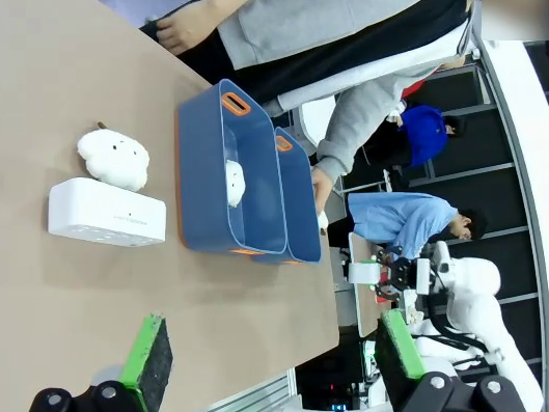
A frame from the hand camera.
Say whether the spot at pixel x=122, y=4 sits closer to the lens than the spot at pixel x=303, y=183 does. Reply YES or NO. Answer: NO
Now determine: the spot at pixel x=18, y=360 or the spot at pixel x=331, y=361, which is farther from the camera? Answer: the spot at pixel x=331, y=361
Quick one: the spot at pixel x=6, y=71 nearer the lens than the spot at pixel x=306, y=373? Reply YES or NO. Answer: YES
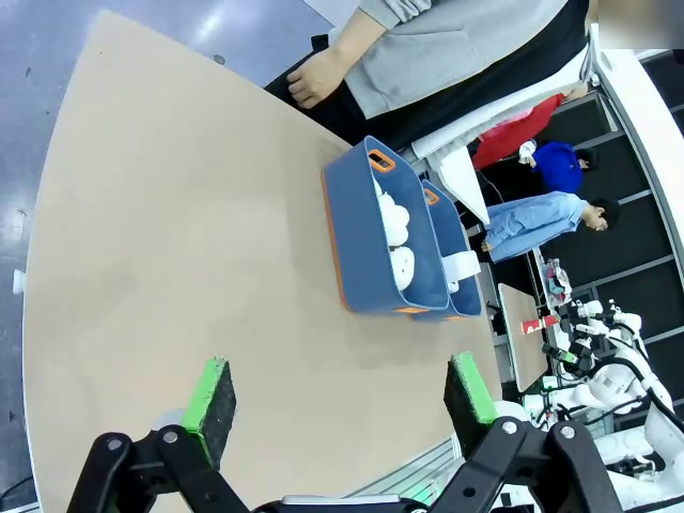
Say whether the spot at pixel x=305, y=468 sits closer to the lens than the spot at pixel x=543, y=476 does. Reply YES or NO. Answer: NO
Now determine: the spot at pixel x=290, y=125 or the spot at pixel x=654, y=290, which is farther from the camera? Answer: the spot at pixel x=654, y=290
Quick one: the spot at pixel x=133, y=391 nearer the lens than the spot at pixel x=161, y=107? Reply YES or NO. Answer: YES
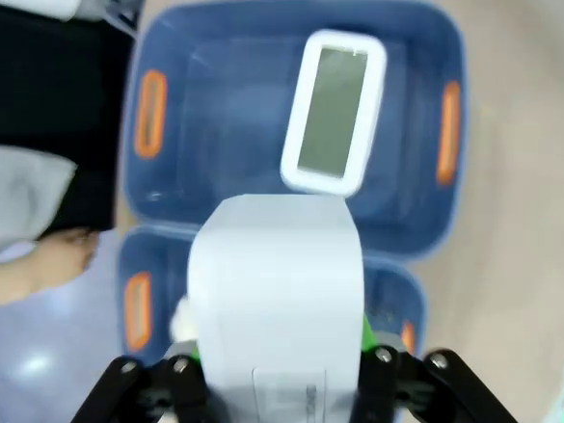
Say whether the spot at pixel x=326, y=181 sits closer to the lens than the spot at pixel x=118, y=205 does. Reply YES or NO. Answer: YES
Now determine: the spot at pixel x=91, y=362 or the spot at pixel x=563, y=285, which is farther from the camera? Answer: the spot at pixel x=91, y=362
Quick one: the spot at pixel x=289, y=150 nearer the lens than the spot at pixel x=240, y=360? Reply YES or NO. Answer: NO
